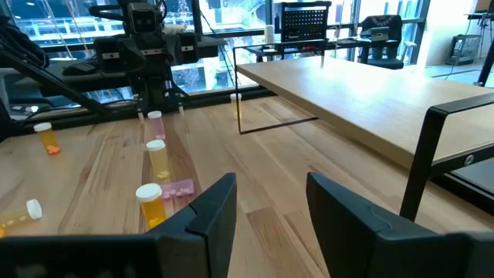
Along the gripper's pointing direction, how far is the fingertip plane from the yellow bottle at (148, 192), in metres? Approx. 0.139 m.
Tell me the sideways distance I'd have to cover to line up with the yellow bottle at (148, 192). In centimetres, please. 12.4 cm left.
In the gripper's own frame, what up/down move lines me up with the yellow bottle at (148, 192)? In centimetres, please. 9.5 cm down.
